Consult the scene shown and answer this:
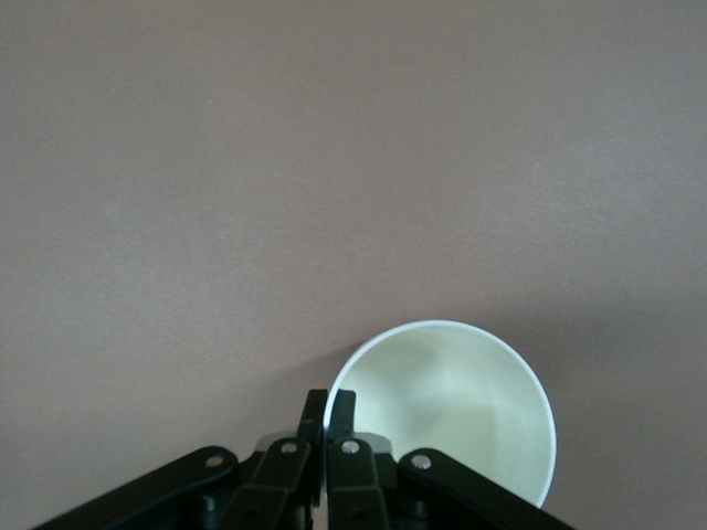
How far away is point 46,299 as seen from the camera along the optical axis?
0.745 feet

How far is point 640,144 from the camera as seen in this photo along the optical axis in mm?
235

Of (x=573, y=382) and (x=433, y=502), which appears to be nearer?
(x=433, y=502)

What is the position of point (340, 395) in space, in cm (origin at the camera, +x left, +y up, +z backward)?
(0.6, -4.6, -15.5)

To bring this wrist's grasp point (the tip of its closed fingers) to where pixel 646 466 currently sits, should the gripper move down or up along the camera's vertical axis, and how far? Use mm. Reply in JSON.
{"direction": "down", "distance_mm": 40}

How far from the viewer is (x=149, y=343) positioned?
0.225 metres

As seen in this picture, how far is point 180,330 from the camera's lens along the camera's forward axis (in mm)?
226

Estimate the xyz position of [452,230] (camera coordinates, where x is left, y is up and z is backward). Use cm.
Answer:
(-5.1, 2.1, -23.1)

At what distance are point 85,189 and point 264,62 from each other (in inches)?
4.77

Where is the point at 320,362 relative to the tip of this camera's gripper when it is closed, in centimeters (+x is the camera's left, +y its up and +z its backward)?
(0.9, 1.4, -6.0)

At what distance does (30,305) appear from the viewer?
0.227 meters

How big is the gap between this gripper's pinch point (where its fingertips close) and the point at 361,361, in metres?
0.052

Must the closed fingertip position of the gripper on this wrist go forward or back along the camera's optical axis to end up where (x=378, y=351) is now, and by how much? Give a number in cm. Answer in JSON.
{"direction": "forward", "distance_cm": 4.7}

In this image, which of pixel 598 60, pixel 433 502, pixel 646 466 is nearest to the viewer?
pixel 433 502

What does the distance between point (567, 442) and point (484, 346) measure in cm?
9.9

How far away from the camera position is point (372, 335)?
8.87 inches

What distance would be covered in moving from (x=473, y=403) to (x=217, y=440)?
0.131 meters

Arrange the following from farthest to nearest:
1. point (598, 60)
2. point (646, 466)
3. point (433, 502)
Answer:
point (598, 60), point (646, 466), point (433, 502)

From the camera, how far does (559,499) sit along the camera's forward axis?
21.8 cm

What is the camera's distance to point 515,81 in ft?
0.783

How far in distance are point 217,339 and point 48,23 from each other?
0.670 ft

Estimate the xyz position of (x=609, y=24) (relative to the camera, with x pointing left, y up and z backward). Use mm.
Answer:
(-144, 140, -242)

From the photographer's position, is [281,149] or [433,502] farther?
[281,149]

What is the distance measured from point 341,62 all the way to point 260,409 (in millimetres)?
194

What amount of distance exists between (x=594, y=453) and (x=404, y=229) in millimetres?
153

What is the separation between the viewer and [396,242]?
230 millimetres
